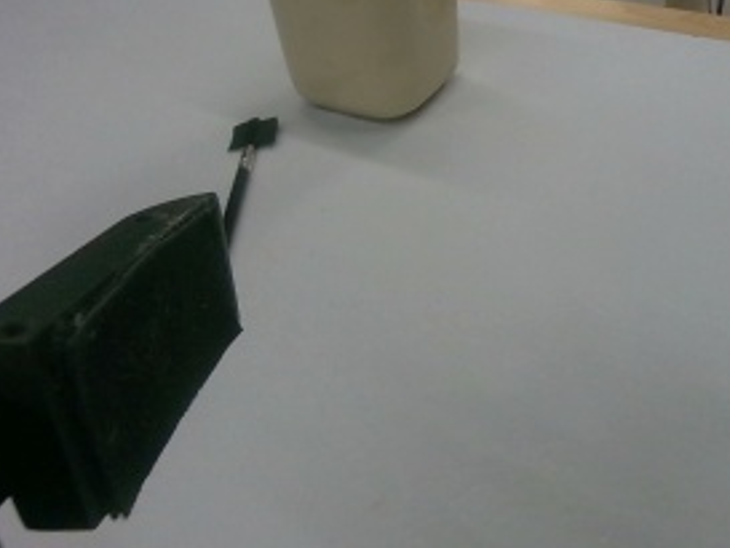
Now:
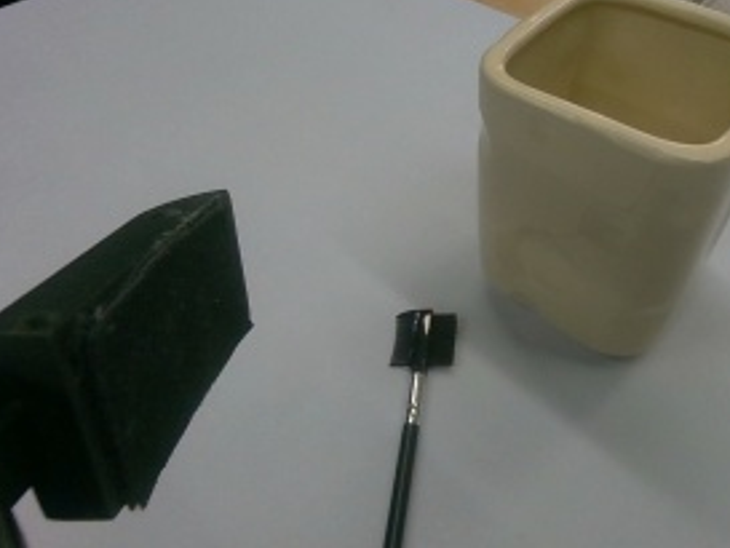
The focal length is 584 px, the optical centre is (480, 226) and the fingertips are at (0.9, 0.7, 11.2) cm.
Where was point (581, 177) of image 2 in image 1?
out of view
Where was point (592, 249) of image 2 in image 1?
[343, 12]
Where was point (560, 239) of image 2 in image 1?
[323, 15]
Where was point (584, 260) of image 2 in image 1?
[342, 25]
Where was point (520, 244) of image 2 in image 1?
[306, 40]
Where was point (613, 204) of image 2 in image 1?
out of view
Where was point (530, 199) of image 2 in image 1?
out of view
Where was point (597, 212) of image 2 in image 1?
out of view
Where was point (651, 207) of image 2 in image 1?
out of view
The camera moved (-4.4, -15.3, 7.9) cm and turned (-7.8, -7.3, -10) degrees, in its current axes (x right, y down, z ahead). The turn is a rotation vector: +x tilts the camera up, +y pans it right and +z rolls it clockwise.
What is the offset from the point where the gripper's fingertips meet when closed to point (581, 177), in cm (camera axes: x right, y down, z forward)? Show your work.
In image 1: out of view, so can't triangulate
Depth ≈ 16.8 cm
Right of the camera = (x - centre x) × depth / focal length = (581 - 480) × 16.8 / 584 = 2.9 cm
Down from the camera = (y - centre y) × depth / focal length = (177 - 226) × 16.8 / 584 = -1.4 cm
Offset = (right, down, depth) - fingertips = (2.9, -1.4, 16.8) - (0.9, 0.7, 11.2) = (2.0, -2.1, 5.6) cm
Between the fingers? no
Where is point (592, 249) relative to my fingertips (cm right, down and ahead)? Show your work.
In image 1: (343, 12)
Lens distortion: small
With the camera's turn undone = (343, 12) rotated by (7.8, 7.3, 10) degrees = (461, -94)
Parallax in y = -94 - 249 = -343 px
Pixels from centre = -94 - 226 = -320 px
Depth = (focal length × move down - pixels from centre × move ahead) / parallax = (584 × (-15.3) - (-320) × 7.9) / (-343) = (-8935.2 - (-2528)) / (-343) = -6407.2 / (-343) = 18.7 cm
Right of the camera = (x - centre x) × depth / focal length = (592 - 480) × 18.7 / 584 = 3.6 cm
Down from the camera = (y - centre y) × depth / focal length = (249 - 226) × 18.7 / 584 = 0.7 cm
Offset = (right, down, depth) - fingertips = (3.6, 0.7, 18.7) - (0.9, 0.7, 11.2) = (2.7, 0.0, 7.5) cm
Between the fingers? no
